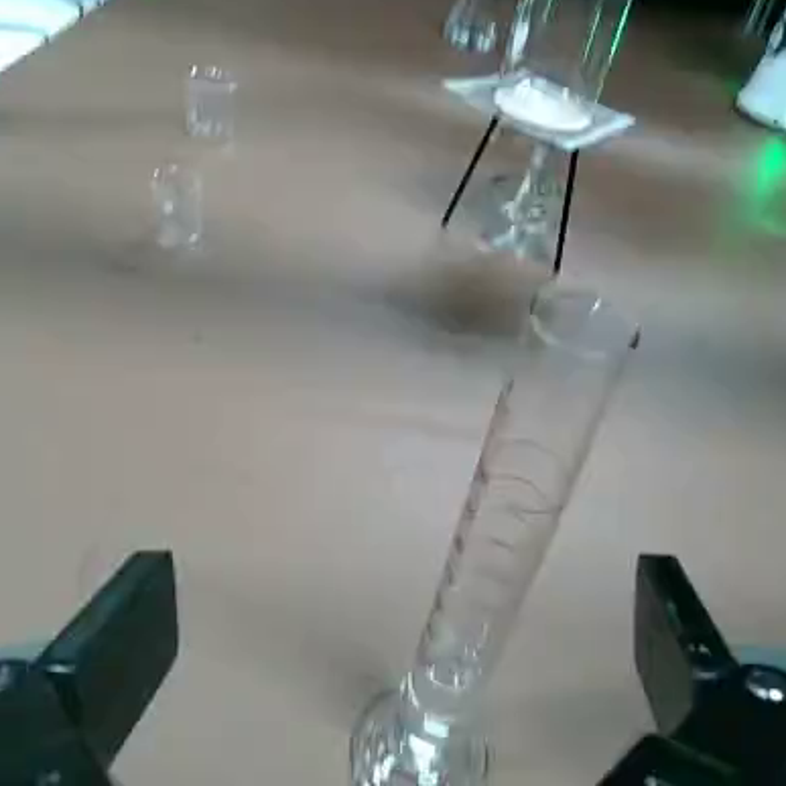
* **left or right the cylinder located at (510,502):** Right.
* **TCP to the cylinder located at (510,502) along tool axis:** 3.3 in.
